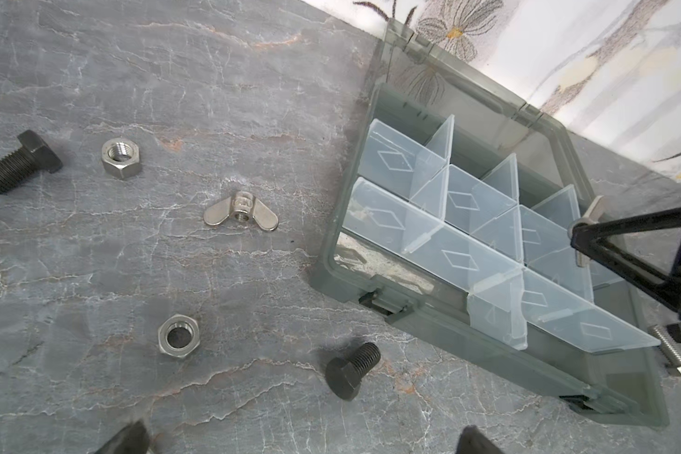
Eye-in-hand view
[request] From the camera, which is not to the left of the other, the black screw seen at column 351, row 371 or the wing nut seen at column 240, row 216?
[reply] The black screw.
[request] From the camera's view, which of the two is not the leftmost: the wing nut seen at column 240, row 216 or the black screw seen at column 351, row 371?
[reply] The black screw.
